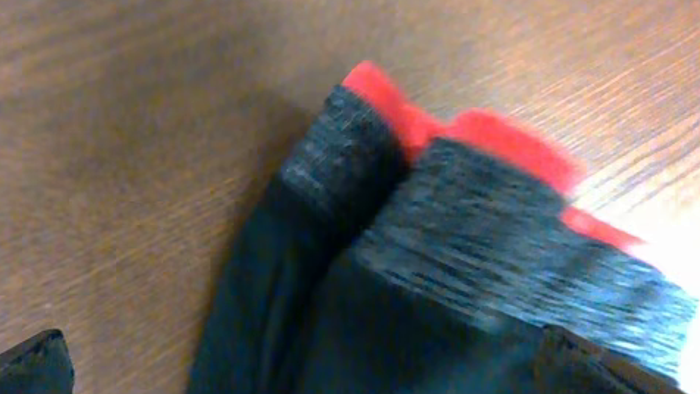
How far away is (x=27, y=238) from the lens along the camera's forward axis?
14.4 centimetres

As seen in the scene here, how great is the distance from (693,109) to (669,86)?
2.3 cm

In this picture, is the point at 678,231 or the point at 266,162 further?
the point at 678,231

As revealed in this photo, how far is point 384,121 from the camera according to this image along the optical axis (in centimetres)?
16.3

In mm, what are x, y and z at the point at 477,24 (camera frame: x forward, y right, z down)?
(235, 61, -84)

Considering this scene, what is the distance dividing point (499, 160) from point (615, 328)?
75 millimetres

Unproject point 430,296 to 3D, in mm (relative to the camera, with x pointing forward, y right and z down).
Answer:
(160, 26, 32)

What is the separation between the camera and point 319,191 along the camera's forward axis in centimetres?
16.8

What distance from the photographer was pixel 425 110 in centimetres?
21.6

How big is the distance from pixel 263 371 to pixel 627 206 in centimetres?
21.0

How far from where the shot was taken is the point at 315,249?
17.4cm

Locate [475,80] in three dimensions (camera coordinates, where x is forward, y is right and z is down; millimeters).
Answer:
(231, 59, -56)

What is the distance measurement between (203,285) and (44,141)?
7.2 cm

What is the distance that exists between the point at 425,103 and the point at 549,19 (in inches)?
3.79

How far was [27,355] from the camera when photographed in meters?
0.078

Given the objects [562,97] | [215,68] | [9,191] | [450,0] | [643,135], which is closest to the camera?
[9,191]

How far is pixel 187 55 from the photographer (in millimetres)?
172

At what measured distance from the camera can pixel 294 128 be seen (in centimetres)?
18.8

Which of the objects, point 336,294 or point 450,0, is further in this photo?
point 450,0

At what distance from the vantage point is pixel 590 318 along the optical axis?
17.2 centimetres

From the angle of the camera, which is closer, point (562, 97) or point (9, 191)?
point (9, 191)

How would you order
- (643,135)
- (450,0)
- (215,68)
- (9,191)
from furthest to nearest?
1. (643,135)
2. (450,0)
3. (215,68)
4. (9,191)

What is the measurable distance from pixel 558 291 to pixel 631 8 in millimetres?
209
